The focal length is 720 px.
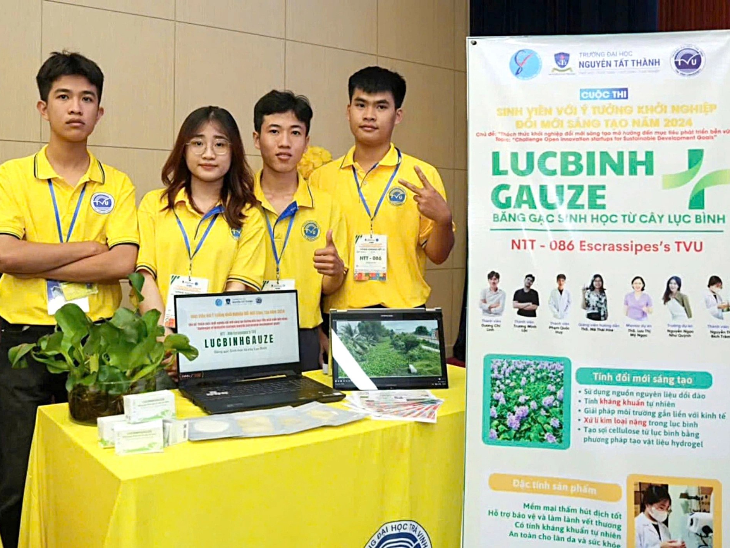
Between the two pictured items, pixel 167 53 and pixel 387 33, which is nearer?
pixel 167 53

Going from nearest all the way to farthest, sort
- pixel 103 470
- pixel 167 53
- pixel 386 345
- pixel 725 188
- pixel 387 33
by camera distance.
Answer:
pixel 103 470
pixel 725 188
pixel 386 345
pixel 167 53
pixel 387 33

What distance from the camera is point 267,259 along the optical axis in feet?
8.79

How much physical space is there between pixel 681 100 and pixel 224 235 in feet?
4.86

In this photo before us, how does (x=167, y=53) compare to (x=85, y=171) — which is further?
(x=167, y=53)

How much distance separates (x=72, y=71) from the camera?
2.50 metres

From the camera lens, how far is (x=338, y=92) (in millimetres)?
4495

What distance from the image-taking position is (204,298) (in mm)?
2015

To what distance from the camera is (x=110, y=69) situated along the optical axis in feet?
11.9

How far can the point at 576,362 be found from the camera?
6.09 ft

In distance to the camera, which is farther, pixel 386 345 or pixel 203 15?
pixel 203 15

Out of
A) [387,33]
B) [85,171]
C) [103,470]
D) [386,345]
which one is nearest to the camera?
[103,470]

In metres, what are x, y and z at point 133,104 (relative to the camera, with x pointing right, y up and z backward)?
(-1.19, 0.87, -3.72)

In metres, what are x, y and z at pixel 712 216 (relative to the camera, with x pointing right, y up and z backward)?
(0.86, 0.14, -1.79)

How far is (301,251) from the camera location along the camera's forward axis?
2723 millimetres

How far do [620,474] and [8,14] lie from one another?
322 cm

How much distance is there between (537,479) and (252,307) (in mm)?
906

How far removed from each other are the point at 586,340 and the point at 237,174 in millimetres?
1351

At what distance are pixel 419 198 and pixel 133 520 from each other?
1.58 m

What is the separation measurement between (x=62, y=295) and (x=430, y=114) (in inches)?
124

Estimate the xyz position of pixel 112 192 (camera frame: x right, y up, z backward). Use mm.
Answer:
(-913, 294, -2608)

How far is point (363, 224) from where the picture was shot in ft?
9.51

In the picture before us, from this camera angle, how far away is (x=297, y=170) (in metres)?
2.95
